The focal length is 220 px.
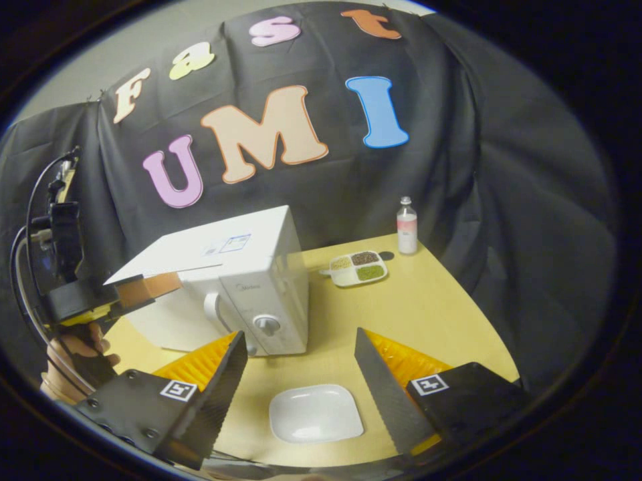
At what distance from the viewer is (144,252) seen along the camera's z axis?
0.432m

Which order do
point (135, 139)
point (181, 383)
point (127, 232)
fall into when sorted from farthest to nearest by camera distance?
1. point (127, 232)
2. point (135, 139)
3. point (181, 383)

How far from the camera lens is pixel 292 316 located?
1.037 ft

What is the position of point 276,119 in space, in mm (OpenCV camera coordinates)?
(-124, -426, 547)

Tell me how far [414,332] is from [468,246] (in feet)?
1.948

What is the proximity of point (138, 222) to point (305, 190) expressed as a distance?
2.560 feet

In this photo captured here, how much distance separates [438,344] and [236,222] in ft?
1.707

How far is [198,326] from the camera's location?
30.8 centimetres

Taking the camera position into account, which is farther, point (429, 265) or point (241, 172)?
point (241, 172)

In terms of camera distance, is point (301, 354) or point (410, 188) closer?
point (301, 354)

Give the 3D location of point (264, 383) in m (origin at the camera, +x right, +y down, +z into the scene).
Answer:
(-0.096, 0.302, 0.300)

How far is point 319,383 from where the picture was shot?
29.0 centimetres

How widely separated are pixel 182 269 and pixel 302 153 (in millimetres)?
510

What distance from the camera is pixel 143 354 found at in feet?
1.146

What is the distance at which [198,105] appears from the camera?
1.670 ft

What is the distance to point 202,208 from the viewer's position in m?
0.696

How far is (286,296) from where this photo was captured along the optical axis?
0.303m

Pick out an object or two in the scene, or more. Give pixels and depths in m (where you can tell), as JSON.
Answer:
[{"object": "small bottle", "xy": [406, 226], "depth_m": 0.565}, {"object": "white plate", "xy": [315, 414]}, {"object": "white microwave oven", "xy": [249, 280], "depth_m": 0.268}]
